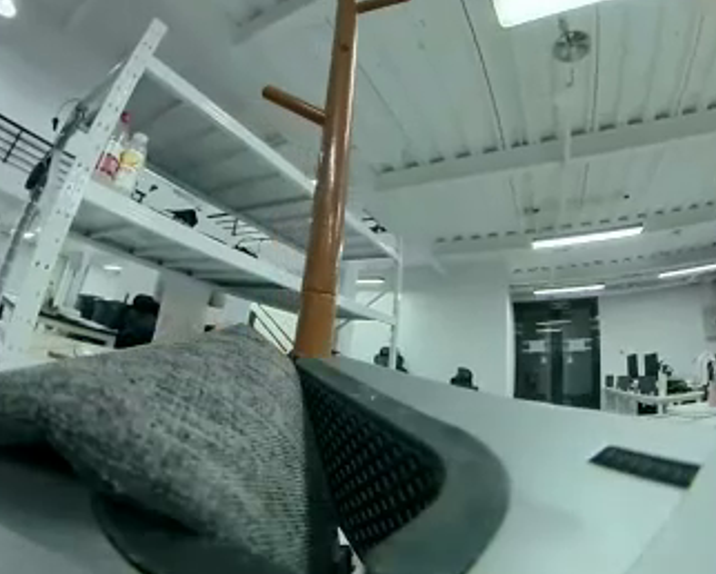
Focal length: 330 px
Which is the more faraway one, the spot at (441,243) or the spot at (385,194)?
Probably the spot at (441,243).
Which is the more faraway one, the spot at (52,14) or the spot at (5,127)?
Probably the spot at (5,127).
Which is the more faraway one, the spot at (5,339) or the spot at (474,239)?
Probably the spot at (474,239).
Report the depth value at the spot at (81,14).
About 2.48 m.
